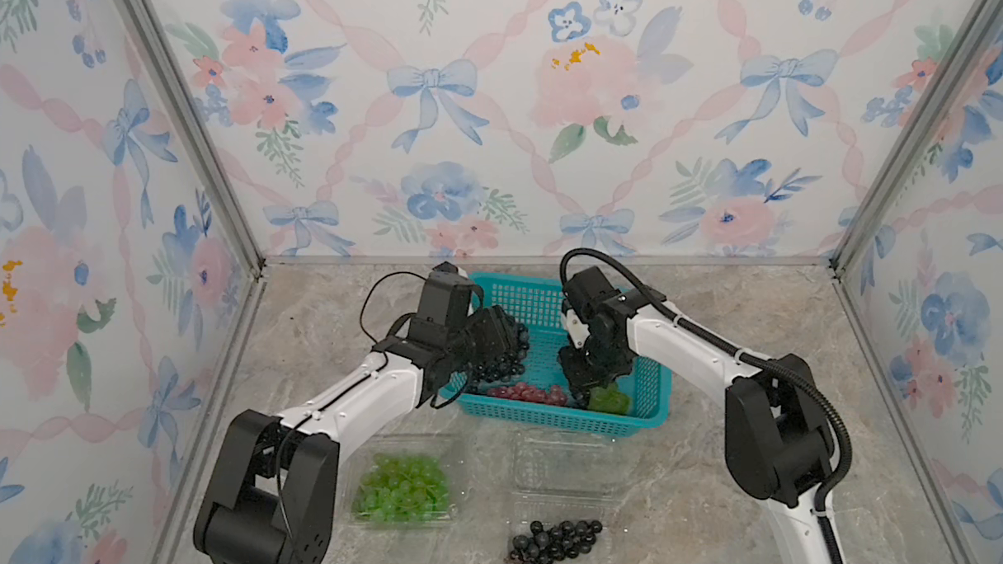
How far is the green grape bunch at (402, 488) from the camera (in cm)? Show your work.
Endpoints: (402, 453), (402, 524)
Actual size: about 9.7 cm
Size in the image = 524 - 453 = 71 px
Focal length: about 620 px
Distance = focal length * actual size / size in the image = 620 * 9.7 / 71 = 84.7 cm
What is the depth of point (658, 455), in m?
0.974
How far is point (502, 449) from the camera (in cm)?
97.4
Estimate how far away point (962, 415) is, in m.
0.944
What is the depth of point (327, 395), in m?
0.571
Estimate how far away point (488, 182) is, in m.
1.125
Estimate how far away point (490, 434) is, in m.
0.992
